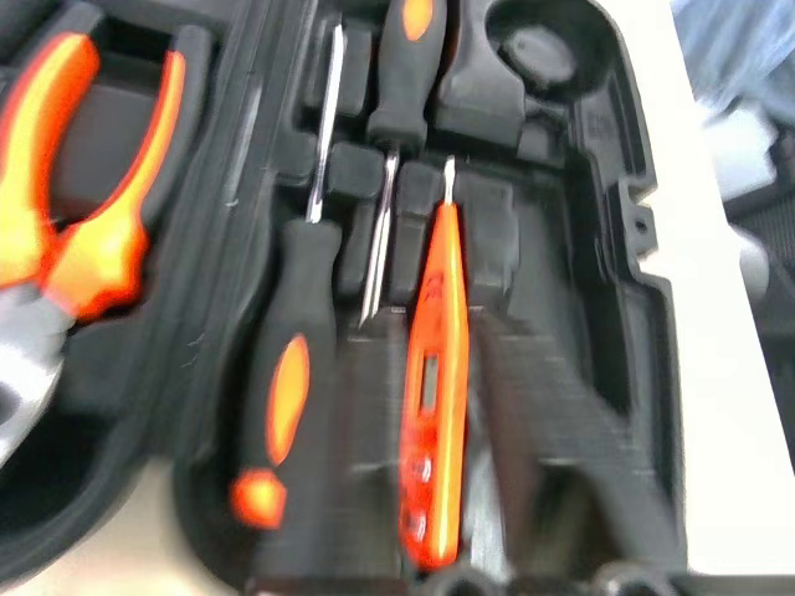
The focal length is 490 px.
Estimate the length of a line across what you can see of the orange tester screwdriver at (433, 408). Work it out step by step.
Physical size ≈ 12.6 cm
Edges: (425, 569), (448, 159)
Size in the image = √((448 − 425)² + (569 − 159)²) = 411 px
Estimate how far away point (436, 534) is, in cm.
11.8
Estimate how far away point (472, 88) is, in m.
0.181
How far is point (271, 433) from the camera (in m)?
0.119
